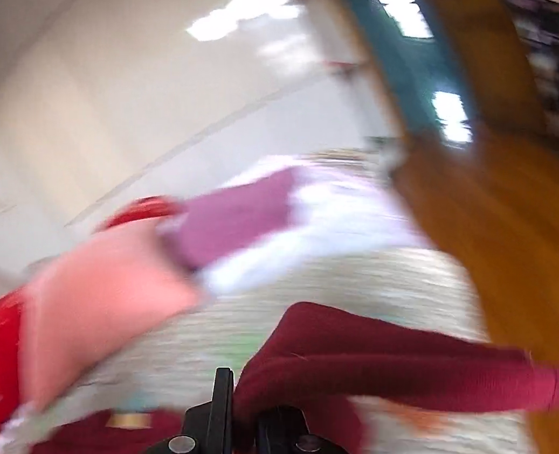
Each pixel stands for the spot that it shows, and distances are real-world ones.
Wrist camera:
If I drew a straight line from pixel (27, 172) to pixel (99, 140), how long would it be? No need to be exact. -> 0.6 m
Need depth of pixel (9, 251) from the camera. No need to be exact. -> 1.4 m
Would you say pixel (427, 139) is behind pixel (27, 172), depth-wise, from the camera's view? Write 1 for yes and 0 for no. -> 1
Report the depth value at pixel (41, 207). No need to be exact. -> 1.7 m
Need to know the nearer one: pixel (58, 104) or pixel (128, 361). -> pixel (128, 361)
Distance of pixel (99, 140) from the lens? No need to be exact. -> 1.7 m
